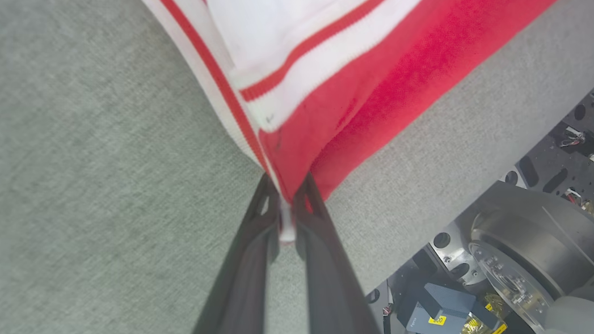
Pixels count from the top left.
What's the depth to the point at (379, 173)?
12.7 cm
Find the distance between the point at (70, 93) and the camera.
9.1 cm
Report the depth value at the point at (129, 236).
11.0 cm
